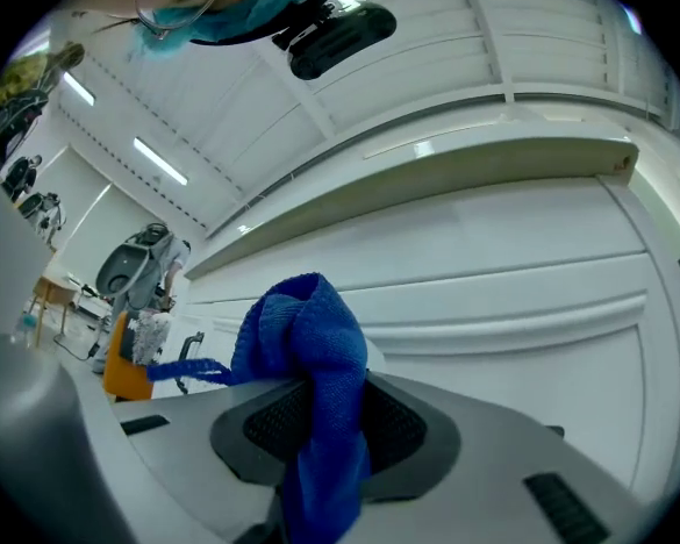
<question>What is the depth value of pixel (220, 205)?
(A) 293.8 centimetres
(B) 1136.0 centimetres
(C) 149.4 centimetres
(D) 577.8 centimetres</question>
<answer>A</answer>
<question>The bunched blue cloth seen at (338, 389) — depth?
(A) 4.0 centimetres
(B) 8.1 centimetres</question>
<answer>B</answer>
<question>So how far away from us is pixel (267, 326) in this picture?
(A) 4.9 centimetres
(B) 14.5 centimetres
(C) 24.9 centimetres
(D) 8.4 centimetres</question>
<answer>D</answer>
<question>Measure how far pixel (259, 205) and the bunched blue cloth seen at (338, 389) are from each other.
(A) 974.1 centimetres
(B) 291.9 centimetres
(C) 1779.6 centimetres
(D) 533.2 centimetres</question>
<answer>B</answer>
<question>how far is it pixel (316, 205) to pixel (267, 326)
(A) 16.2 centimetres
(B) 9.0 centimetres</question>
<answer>A</answer>
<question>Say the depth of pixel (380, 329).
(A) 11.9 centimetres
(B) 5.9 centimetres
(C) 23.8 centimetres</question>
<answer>A</answer>
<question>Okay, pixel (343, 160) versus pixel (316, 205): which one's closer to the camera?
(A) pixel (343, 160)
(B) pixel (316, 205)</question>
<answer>B</answer>
